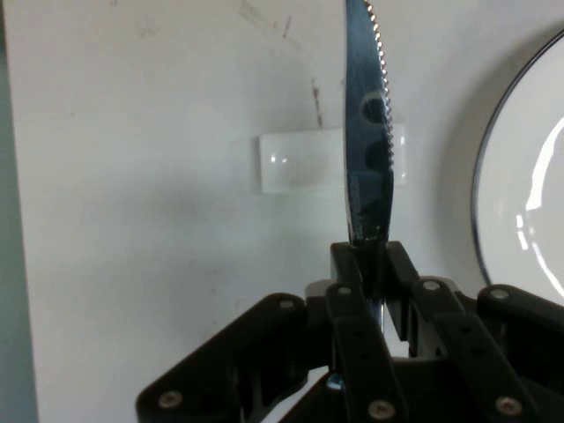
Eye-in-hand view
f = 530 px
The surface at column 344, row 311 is one hundred forty-four millimetres above the table.
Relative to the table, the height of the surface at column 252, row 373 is one hundred fifty-nine millimetres.
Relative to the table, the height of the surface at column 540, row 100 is twenty millimetres.
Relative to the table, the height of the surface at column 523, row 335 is one hundred thirty-five millimetres.
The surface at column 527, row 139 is seventeen millimetres above the table.
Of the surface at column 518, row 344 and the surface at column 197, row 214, the surface at column 518, row 344 is higher.
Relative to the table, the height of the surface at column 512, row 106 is twenty-four millimetres.
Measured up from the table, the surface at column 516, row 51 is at zero millimetres.
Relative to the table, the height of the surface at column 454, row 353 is one hundred sixty-seven millimetres.
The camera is two hundred seventy-nine millimetres above the table.
